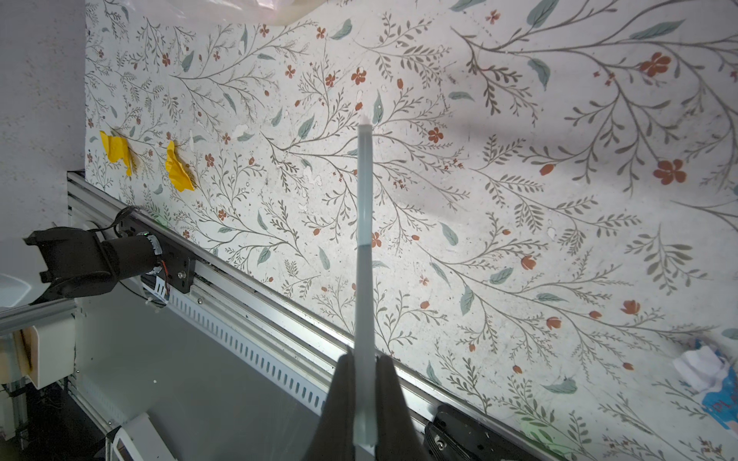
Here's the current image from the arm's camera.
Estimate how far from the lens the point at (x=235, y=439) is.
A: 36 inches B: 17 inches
B
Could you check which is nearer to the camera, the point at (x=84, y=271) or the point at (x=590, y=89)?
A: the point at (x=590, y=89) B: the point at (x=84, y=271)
A
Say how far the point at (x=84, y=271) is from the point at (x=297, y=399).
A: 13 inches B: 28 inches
A
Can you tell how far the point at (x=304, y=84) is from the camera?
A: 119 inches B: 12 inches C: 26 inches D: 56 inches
B
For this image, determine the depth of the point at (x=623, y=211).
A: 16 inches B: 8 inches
B
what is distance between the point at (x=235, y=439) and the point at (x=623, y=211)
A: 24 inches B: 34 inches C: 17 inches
A
